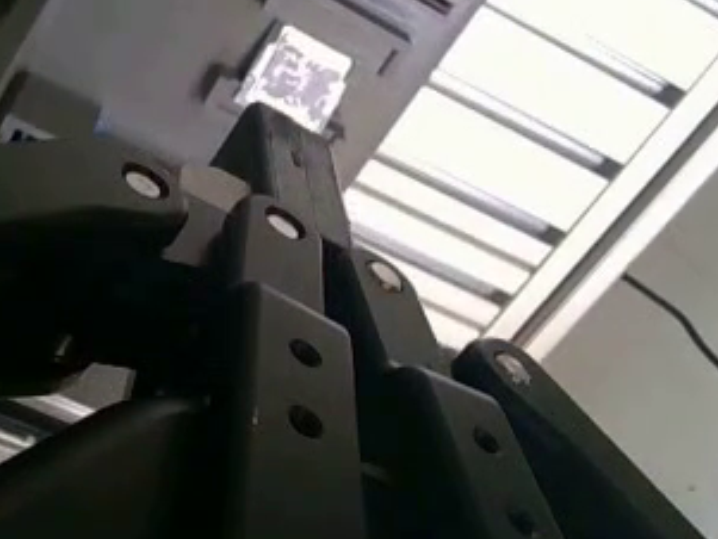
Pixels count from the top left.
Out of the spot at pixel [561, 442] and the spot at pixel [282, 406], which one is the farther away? The spot at pixel [561, 442]
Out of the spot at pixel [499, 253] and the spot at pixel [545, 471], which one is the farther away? The spot at pixel [499, 253]
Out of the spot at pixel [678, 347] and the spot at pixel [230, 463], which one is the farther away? The spot at pixel [678, 347]
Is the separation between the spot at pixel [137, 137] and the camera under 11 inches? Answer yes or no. No
